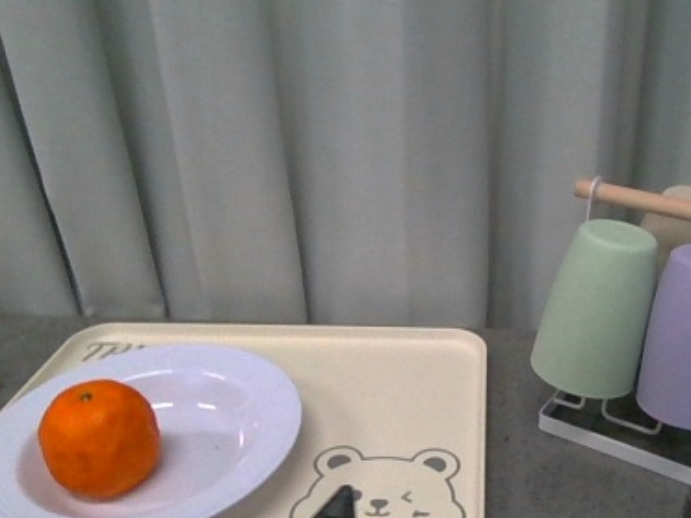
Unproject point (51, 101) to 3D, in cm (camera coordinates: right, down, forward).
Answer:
(-23.6, -12.6, 65.3)

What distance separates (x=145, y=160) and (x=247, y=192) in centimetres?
10.3

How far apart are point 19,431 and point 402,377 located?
0.293 metres

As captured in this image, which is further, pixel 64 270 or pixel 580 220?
pixel 64 270

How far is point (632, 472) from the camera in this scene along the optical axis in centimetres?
49.3

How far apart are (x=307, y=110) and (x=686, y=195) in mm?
318

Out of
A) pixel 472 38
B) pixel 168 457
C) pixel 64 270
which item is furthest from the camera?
pixel 64 270

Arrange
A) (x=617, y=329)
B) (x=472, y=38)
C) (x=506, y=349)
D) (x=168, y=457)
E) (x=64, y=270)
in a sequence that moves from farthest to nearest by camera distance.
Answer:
(x=64, y=270) → (x=506, y=349) → (x=472, y=38) → (x=168, y=457) → (x=617, y=329)

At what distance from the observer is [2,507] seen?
1.544ft

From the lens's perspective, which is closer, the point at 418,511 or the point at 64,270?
the point at 418,511

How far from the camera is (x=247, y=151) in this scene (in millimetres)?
656

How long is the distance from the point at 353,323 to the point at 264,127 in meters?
0.205

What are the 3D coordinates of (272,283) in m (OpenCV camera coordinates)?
(-0.068, 0.024, 0.719)

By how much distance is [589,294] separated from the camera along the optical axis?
1.544 ft

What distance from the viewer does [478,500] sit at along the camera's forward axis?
476mm

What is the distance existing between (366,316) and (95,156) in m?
0.277

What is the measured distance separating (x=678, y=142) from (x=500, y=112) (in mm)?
158

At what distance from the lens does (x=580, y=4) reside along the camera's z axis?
0.577 meters

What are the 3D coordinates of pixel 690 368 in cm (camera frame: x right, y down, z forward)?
(21.5, 6.7, 43.5)

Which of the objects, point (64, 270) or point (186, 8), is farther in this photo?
point (64, 270)

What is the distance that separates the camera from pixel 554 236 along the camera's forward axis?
0.658m

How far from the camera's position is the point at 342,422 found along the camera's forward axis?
57.9cm

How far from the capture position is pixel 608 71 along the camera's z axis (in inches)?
23.37
